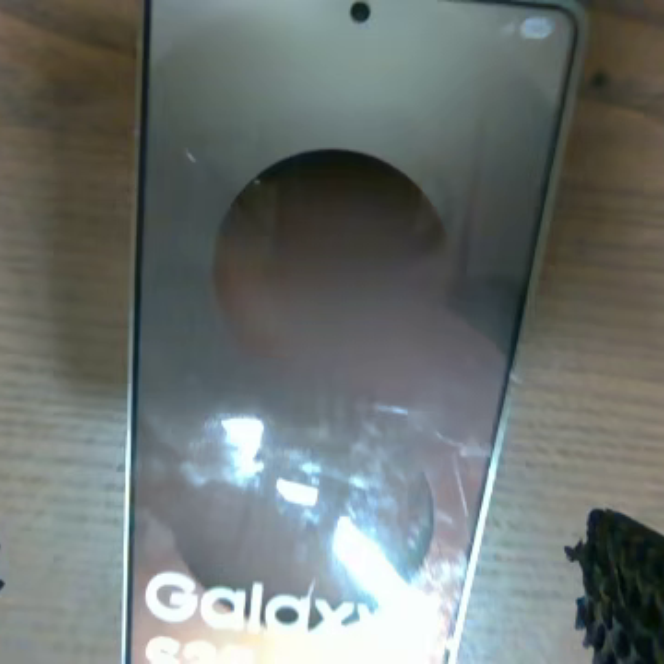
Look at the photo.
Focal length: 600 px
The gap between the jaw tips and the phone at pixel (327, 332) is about forty-two millimetres.
